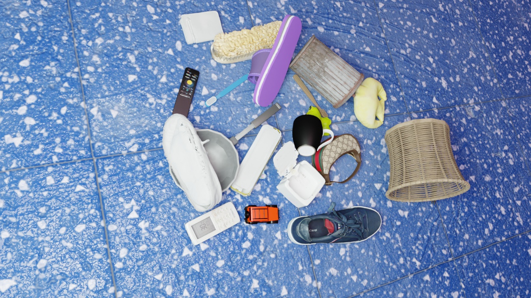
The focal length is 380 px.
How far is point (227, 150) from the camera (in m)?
0.984
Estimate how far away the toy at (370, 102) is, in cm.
121.6
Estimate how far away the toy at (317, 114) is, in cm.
114.4
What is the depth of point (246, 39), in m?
1.088
